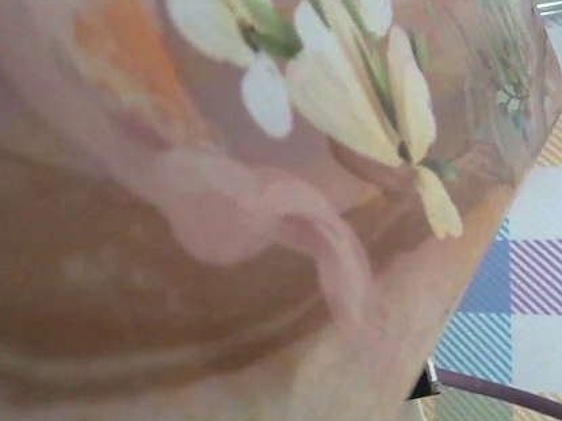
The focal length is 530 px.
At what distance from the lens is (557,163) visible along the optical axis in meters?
0.658

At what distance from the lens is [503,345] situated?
63.8 centimetres

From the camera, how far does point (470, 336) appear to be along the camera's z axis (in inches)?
25.70

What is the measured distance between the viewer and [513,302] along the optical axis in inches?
25.33

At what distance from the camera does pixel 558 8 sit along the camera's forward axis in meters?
0.668

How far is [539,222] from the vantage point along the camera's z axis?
0.652 metres
